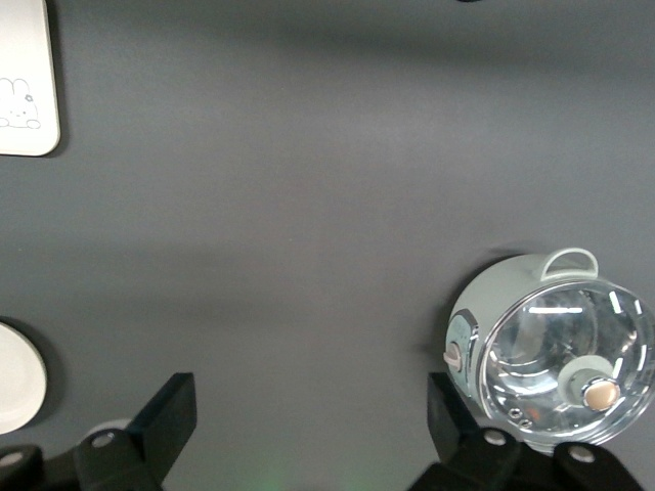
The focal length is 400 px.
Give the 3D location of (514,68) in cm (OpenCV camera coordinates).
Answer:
(25.3, -24.6, 53.9)

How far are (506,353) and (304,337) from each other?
0.304 metres

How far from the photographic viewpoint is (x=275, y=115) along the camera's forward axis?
0.546 meters

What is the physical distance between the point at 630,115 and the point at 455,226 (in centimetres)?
28.9

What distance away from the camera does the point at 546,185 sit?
0.580 meters

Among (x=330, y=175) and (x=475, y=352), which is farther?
(x=330, y=175)

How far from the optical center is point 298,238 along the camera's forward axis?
589mm

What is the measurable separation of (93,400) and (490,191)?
70.9cm

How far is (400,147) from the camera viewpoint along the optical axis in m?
0.561

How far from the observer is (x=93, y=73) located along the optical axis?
527 mm

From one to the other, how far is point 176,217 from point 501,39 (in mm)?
516

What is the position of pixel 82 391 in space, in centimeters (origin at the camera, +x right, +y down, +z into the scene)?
(-40.3, 23.5, 63.8)

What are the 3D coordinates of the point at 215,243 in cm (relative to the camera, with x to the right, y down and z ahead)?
(-17.0, -0.5, 58.7)

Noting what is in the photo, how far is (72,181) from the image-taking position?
559 mm

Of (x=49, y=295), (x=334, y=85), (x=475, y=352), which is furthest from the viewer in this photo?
(x=49, y=295)

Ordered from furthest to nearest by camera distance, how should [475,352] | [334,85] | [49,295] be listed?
1. [49,295]
2. [334,85]
3. [475,352]

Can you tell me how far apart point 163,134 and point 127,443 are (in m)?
0.521

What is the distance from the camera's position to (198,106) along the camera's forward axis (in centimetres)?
54.1

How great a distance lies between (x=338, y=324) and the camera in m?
0.623

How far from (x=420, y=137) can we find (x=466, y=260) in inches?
7.79

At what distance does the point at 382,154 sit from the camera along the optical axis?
1.847 feet

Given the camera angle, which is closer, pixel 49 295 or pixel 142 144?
pixel 142 144
